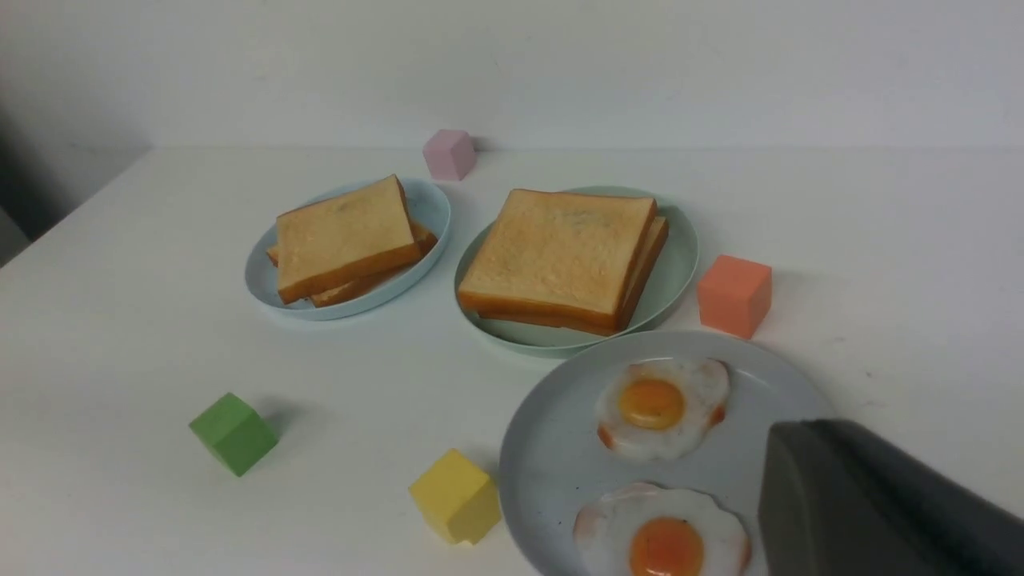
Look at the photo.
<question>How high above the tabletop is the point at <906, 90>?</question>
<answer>Relative to the tabletop, the height of the point at <906, 90> is 5.4 centimetres.</answer>
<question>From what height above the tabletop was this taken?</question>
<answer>The lens's height over the tabletop is 35.8 centimetres.</answer>
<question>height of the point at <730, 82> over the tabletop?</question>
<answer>Measured up from the tabletop, the point at <730, 82> is at 6.6 centimetres.</answer>
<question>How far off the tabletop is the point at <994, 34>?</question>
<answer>The point at <994, 34> is 9.6 centimetres above the tabletop.</answer>
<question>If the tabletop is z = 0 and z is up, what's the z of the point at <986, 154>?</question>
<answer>Measured up from the tabletop, the point at <986, 154> is at 0.0 centimetres.</answer>
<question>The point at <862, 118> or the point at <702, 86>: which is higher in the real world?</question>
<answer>The one that's higher is the point at <702, 86>.</answer>
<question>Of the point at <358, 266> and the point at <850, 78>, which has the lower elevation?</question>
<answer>Of the point at <358, 266> and the point at <850, 78>, the point at <358, 266> is lower.</answer>
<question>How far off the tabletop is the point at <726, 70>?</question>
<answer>Relative to the tabletop, the height of the point at <726, 70> is 7.6 centimetres.</answer>
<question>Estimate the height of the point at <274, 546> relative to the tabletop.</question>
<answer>The point at <274, 546> is 0.0 centimetres above the tabletop.</answer>
